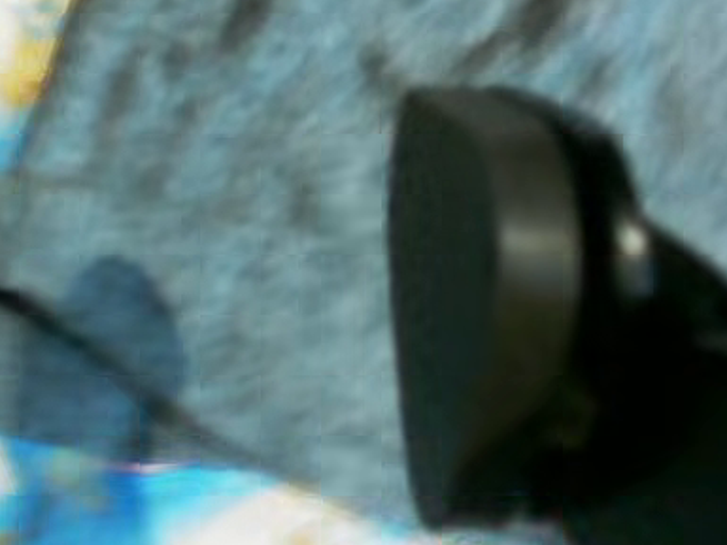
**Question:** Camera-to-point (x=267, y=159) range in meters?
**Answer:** 0.212 metres

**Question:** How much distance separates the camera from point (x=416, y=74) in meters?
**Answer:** 0.224 metres

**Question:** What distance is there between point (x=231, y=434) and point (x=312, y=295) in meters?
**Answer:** 0.033 metres

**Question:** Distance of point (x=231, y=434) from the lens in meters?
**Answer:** 0.202 metres

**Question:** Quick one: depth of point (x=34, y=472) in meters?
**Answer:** 0.187 metres

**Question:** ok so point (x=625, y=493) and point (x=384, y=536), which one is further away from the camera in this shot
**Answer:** Point (x=384, y=536)

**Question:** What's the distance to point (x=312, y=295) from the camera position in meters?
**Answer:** 0.212 metres

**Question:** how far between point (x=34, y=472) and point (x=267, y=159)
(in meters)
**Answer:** 0.078 metres

